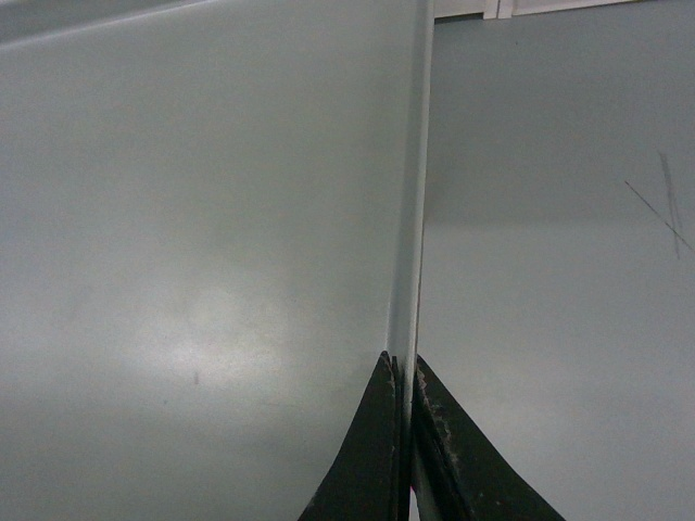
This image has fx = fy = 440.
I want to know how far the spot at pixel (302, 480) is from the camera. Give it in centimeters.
10 cm

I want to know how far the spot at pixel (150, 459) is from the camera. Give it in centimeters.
11 cm

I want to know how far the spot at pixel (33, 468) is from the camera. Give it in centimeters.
13 cm

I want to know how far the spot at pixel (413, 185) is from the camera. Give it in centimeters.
13 cm

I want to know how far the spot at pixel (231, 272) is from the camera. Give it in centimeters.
13 cm

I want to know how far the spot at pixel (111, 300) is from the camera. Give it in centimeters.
14 cm

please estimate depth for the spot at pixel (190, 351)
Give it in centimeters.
12 cm

